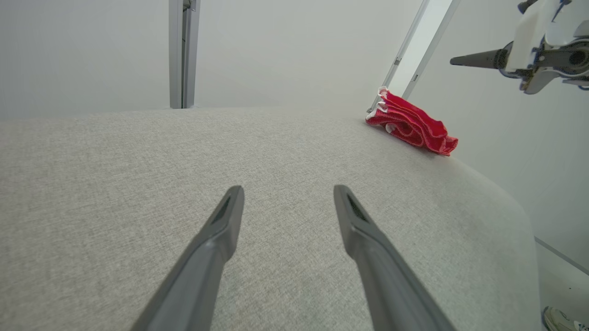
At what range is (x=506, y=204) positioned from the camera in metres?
0.376

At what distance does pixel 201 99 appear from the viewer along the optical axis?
0.632 m

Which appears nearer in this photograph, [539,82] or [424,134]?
[539,82]

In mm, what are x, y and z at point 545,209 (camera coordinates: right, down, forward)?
(1000, 136, 852)

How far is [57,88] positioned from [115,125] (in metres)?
0.331

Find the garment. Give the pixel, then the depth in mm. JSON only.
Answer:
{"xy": [412, 124], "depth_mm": 410}

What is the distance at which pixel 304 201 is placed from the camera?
21.0 cm

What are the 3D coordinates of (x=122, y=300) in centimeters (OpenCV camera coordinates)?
(-8.6, 6.2, 10.9)

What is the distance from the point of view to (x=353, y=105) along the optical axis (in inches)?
44.40

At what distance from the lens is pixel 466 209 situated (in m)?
0.306

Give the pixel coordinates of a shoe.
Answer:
[559, 318]

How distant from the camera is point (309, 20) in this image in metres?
0.695

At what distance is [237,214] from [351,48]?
981mm

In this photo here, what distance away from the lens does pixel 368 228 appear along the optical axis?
3.06 inches

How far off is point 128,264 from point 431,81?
124.4 centimetres

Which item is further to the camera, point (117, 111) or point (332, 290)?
point (117, 111)

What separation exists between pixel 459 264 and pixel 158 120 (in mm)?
363

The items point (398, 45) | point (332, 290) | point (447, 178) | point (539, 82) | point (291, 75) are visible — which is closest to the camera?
point (332, 290)

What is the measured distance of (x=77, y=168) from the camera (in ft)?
0.554
